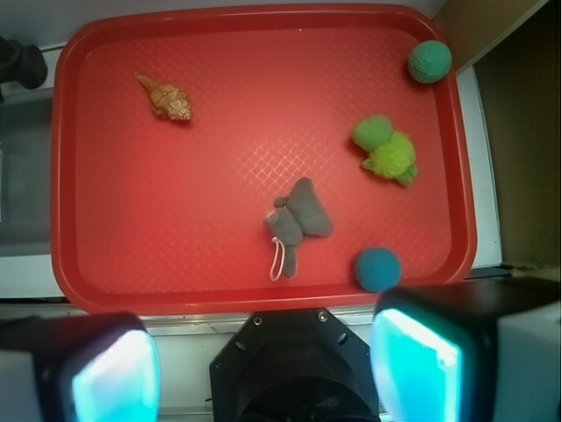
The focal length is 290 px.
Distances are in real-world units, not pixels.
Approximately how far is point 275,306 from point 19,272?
0.877 ft

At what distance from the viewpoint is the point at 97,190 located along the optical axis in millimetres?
277

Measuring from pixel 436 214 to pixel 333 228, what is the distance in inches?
4.19

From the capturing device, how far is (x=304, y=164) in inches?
10.95

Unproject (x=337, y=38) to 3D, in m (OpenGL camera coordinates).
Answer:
(0.073, 0.183, -0.290)

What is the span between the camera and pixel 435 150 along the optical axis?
281 millimetres

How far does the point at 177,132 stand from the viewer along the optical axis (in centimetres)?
28.2

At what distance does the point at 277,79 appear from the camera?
0.287m

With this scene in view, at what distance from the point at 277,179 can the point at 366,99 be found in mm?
121

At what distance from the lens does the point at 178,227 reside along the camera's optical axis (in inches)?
10.75

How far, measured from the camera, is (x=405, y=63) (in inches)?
11.35

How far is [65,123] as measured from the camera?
0.274m

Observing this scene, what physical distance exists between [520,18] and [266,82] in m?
0.219

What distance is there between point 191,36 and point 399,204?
0.271 m

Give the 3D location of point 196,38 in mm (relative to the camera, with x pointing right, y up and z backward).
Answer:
(-74, 184, -293)

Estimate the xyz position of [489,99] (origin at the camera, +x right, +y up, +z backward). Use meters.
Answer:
(0.226, 0.117, -0.275)

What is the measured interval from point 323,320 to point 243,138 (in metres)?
0.183

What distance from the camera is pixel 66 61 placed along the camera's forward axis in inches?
10.87
